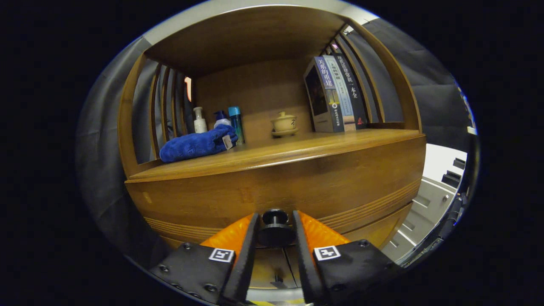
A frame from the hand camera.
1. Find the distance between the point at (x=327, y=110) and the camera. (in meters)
0.322 meters
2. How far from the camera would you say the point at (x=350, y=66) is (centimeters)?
27.2 centimeters
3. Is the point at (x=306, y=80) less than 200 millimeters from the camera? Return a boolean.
false
